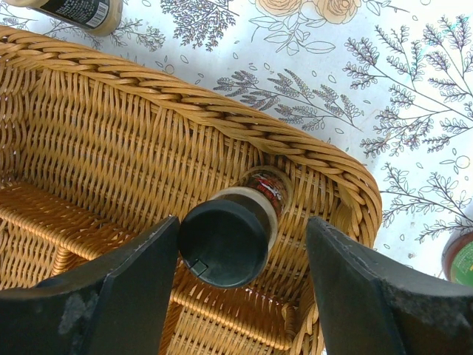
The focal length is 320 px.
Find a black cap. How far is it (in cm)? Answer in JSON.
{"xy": [223, 237], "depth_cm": 13.5}
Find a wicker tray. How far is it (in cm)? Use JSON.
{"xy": [93, 144], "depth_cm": 26.5}
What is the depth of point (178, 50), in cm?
24.4
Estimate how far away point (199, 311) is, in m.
0.21
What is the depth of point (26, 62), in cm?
23.2
